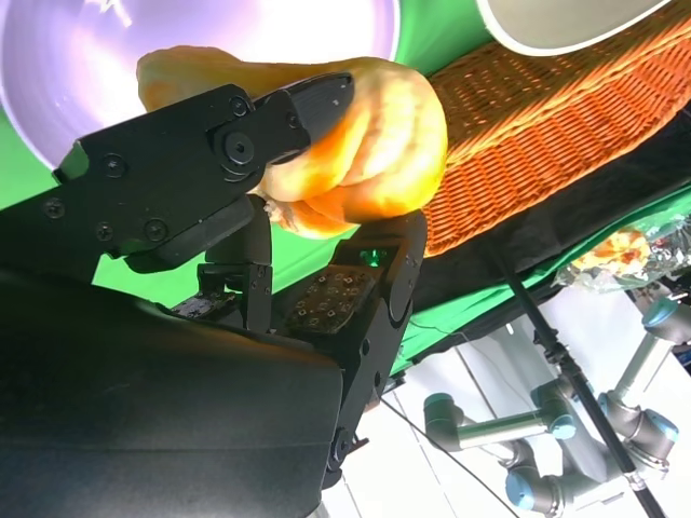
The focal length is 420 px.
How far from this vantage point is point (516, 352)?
1.657 m

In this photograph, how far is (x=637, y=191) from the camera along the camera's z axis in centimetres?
85.5

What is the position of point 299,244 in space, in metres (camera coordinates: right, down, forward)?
(-0.056, -0.015, 0.461)

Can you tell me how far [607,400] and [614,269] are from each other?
33.35 inches

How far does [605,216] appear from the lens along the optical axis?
86.0 centimetres

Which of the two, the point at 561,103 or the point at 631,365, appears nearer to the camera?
the point at 561,103

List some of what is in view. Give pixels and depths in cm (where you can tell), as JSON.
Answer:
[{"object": "plate", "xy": [193, 33], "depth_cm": 20.4}, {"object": "bread roll", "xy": [367, 120]}]

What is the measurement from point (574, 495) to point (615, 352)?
64.1 cm

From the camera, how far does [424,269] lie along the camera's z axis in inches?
36.45

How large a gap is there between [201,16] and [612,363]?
206.8cm

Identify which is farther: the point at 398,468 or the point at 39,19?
the point at 398,468

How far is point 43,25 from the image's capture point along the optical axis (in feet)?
0.553

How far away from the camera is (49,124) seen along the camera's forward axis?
0.204 meters

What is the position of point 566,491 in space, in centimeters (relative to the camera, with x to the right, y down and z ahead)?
(77.7, 84.2, 149.4)

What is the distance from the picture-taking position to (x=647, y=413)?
4.873 ft

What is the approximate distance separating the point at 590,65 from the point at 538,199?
18.6 centimetres

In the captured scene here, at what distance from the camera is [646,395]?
146.3cm
